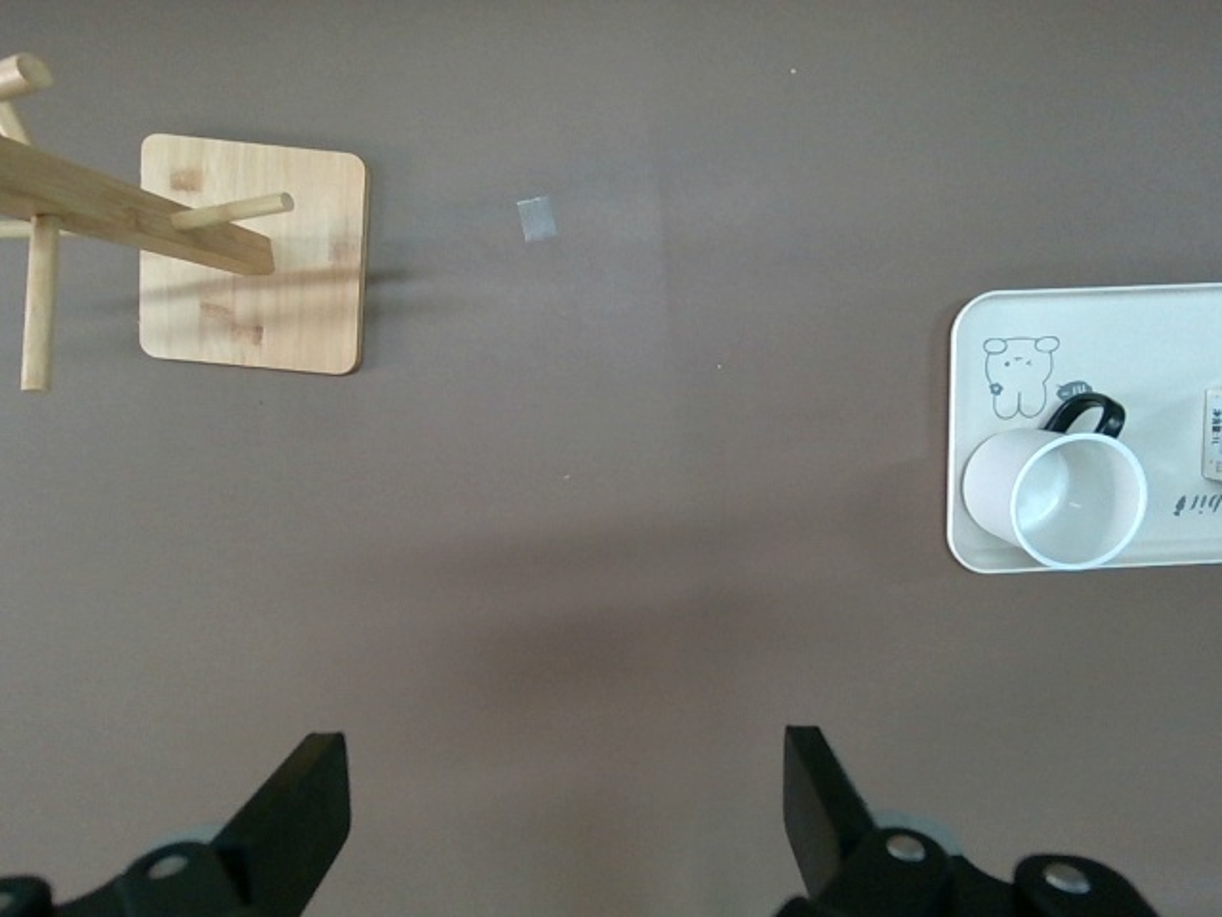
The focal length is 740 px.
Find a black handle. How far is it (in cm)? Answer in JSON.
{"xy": [1075, 405], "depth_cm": 55.0}
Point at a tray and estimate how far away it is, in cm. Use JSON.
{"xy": [1142, 344], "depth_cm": 56.9}
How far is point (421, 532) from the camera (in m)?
0.576
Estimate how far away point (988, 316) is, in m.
0.562
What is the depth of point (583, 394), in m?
0.564
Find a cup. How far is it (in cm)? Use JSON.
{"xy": [1062, 495], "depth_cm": 58.4}
